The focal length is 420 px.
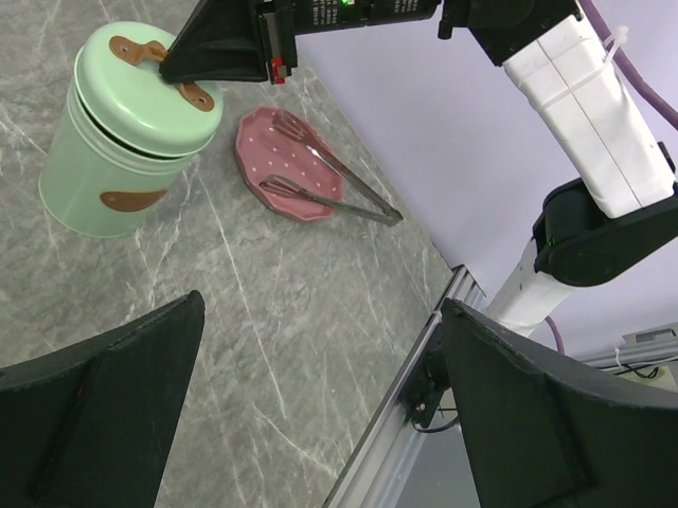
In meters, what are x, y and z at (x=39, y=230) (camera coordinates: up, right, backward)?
(0.025, -0.285, -0.392)

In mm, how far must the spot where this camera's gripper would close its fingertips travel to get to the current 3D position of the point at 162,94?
246

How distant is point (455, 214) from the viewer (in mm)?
861

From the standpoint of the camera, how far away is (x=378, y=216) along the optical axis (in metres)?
0.744

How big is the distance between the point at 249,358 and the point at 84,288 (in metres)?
0.190

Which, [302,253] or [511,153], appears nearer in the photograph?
[302,253]

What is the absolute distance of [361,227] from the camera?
72.3 centimetres

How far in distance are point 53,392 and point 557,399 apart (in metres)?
0.088

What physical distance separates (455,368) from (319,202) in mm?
539

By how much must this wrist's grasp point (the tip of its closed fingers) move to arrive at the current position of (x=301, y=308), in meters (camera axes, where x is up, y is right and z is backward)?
(-0.053, -0.043, -0.418)

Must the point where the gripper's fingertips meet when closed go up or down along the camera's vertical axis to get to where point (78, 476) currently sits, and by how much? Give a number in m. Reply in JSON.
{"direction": "down", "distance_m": 0.025}

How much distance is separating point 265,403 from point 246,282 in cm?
14.9

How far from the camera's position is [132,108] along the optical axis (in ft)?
0.948

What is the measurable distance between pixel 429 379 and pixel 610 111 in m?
0.482

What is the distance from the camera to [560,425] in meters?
0.070

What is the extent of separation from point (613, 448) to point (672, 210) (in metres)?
0.357

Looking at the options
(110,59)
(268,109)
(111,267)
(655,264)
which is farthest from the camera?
(655,264)

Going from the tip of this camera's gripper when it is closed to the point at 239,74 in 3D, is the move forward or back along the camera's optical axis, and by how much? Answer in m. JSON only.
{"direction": "forward", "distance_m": 0.162}

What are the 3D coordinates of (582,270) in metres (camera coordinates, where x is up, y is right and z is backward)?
(-0.013, 0.232, -0.391)

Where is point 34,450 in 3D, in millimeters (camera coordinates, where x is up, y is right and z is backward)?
(-32, -50, -67)

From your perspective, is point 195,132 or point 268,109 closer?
point 195,132

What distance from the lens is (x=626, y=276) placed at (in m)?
0.750

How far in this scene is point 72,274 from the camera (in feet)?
1.304

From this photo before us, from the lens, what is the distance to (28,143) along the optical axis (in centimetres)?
41.4

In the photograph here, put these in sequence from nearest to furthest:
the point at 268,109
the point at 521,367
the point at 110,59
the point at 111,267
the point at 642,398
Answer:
1. the point at 642,398
2. the point at 521,367
3. the point at 110,59
4. the point at 111,267
5. the point at 268,109

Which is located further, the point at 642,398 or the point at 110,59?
the point at 110,59

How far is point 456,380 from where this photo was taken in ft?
0.431
